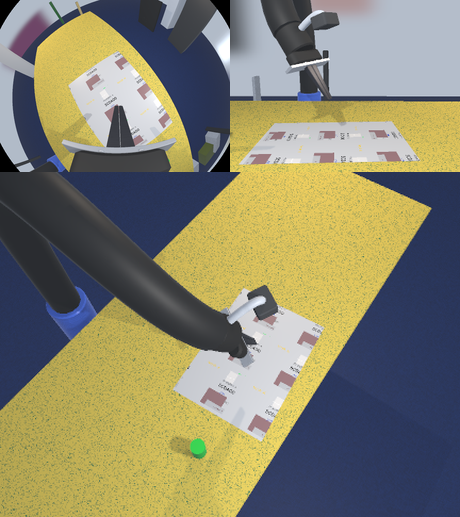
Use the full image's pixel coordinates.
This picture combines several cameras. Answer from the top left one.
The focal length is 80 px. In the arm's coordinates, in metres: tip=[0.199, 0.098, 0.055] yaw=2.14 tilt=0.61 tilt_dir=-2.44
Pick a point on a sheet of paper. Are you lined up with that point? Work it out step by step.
Sheet of paper: pixel (119, 90)
Spot straight below the gripper: (119, 105)
Error right in the picture ~ -0.003 m
Error up in the picture ~ 0.043 m
Picture right, in the arm's axes = (cos(yaw), sin(yaw)) = (cos(2.14), sin(2.14)) = (-0.539, 0.842)
Picture up, in the arm's axes = (-sin(yaw), cos(yaw)) = (-0.842, -0.539)
Move = error right * picture right + error up * picture up = -0.003 * (-0.539, 0.842) + 0.043 * (-0.842, -0.539) = (-0.035, -0.026) m
New position = tip + move = (0.199, 0.098) + (-0.035, -0.026) = (0.164, 0.072) m
Distance to move = sqrt((-0.035)**2 + (-0.026)**2) = 0.044 m
Lined up (within 0.02 m)? 0.044 >= 0.02, so no
